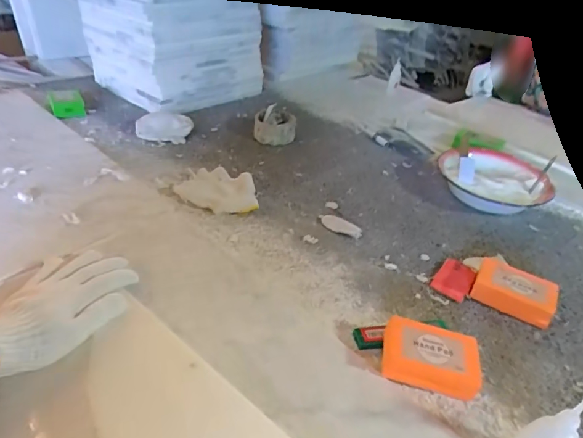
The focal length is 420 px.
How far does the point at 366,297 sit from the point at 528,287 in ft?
0.652

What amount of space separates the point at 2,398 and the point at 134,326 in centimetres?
12.3

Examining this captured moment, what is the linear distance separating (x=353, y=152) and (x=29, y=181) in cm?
56.0

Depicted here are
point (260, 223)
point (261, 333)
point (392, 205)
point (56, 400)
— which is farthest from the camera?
point (392, 205)

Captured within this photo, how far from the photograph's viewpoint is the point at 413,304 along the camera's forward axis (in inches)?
20.51

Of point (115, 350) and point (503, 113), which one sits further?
point (503, 113)

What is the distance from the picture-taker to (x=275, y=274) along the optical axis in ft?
1.769

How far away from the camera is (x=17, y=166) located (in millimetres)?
701

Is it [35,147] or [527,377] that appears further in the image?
[35,147]

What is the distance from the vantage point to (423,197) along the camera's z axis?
71.7cm

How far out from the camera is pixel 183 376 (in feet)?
1.308

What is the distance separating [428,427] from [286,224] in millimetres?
325

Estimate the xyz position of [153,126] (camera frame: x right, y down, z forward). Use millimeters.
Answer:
(-258, -172, 784)

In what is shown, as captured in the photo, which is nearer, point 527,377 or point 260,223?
point 527,377

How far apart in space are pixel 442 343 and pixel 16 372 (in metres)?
0.403

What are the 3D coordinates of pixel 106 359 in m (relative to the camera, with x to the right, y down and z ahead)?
(-0.177, 0.134, 0.403)

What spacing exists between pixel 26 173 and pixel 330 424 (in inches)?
24.27

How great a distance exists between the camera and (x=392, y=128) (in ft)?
2.910

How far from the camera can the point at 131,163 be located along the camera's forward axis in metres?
0.751

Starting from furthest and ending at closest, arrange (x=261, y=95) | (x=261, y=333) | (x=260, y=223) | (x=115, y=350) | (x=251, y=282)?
(x=261, y=95), (x=260, y=223), (x=251, y=282), (x=261, y=333), (x=115, y=350)

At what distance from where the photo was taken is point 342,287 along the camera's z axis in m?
0.533

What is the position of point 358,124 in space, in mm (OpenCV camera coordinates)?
(144, -202, 898)

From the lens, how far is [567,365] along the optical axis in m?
0.472
